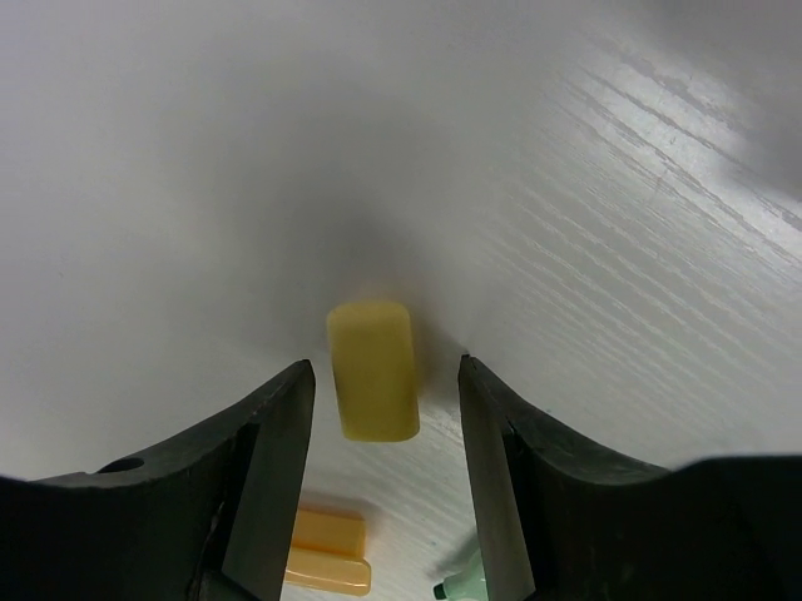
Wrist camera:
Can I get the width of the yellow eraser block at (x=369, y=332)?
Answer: 23 mm
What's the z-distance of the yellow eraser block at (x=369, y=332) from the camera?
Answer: 140 mm
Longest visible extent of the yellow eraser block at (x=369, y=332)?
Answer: 41 mm
